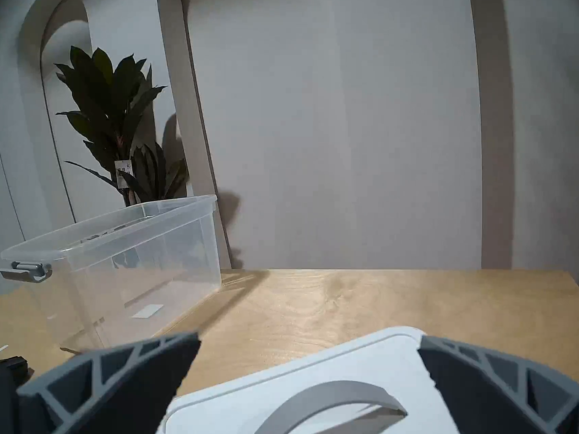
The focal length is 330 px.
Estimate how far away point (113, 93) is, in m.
1.289
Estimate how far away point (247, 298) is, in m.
0.526
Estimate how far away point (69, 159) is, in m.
2.101
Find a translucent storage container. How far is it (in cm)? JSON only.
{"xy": [142, 266], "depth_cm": 41.8}
